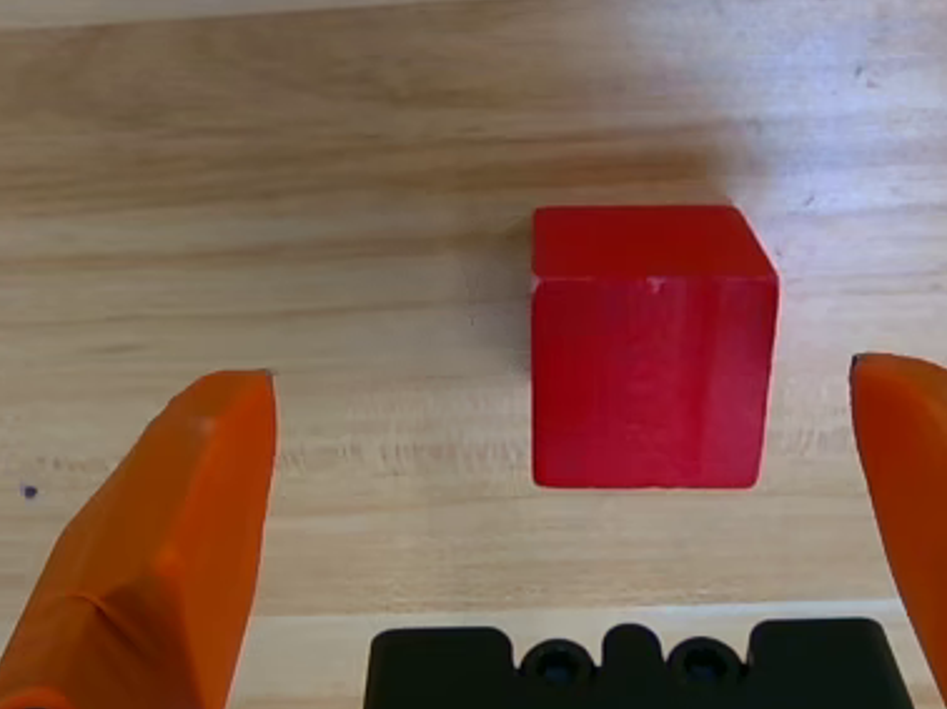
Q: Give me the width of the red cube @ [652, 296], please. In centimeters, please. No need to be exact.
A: 4cm, roughly.
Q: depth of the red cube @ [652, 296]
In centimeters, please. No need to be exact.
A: The depth is 16cm.
